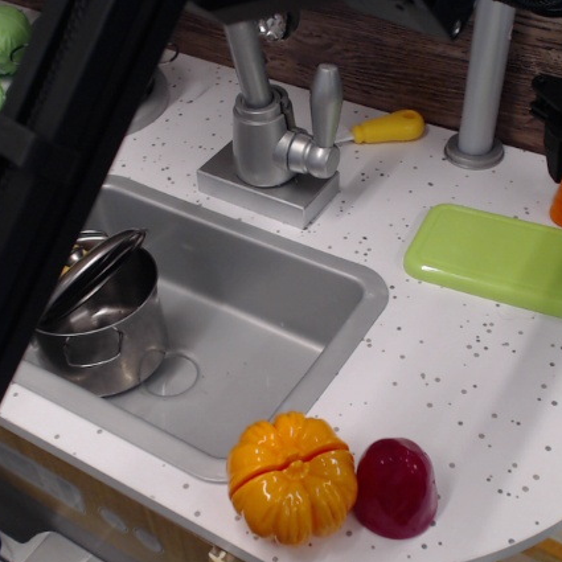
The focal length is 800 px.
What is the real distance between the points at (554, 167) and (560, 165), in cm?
0.5
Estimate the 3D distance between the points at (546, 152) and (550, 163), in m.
0.009
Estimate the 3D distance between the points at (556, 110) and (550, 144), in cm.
2.3
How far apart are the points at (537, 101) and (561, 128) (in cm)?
2.9
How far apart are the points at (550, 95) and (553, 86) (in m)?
0.008
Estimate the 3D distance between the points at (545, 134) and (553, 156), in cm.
1.7
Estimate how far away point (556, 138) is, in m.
0.51
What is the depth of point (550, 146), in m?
0.52
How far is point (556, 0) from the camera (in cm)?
32.2
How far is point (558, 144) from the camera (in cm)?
51.7
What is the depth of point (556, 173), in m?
0.54
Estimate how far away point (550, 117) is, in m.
0.51
